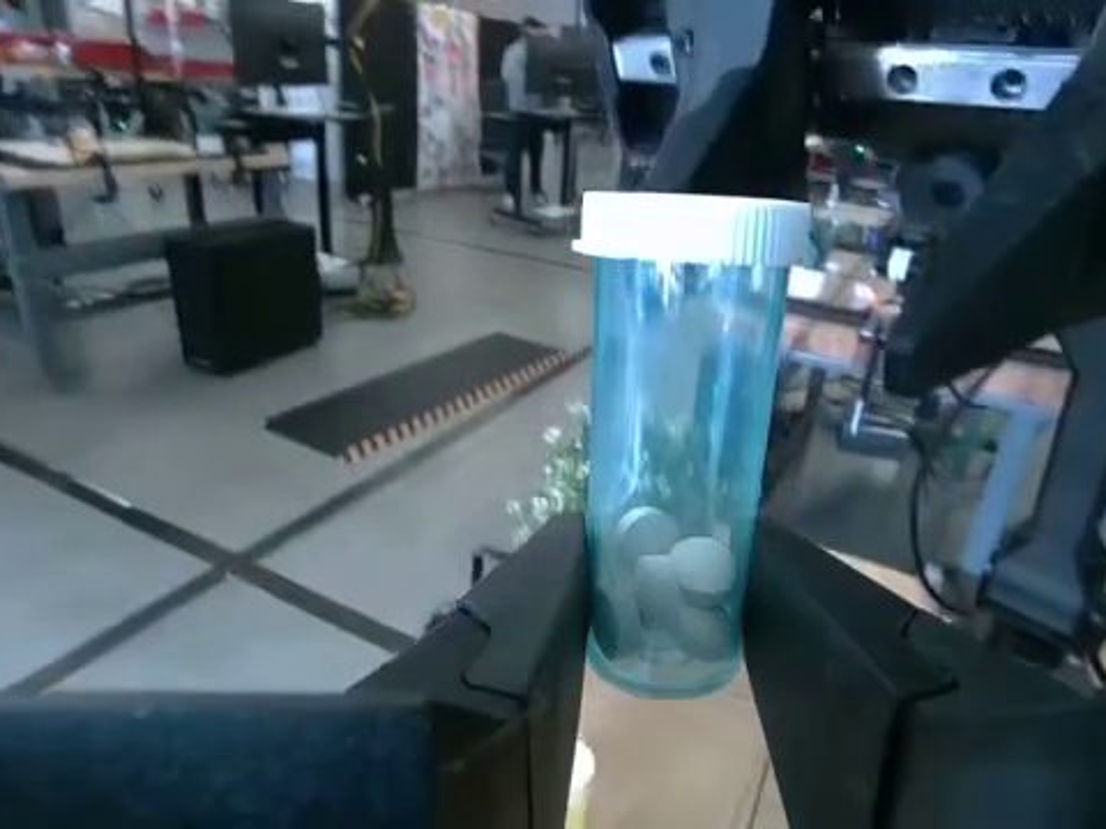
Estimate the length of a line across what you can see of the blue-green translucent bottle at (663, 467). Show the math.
Actual span ~ 6.2 cm
Edge pixels: (635, 691), (697, 197)
Span in pixels = sqrt((697 - 635)**2 + (691 - 197)**2) = 498 px
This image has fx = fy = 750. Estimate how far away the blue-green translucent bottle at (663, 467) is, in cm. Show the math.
Depth = focal length * actual span / span in pixels = 750 * 6.2 / 498 = 9.3 cm
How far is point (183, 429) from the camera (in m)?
2.672
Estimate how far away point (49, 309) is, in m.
2.898
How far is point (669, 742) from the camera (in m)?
0.381
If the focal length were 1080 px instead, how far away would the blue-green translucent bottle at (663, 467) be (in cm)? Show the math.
Depth = focal length * actual span / span in pixels = 1080 * 6.2 / 498 = 13.4 cm
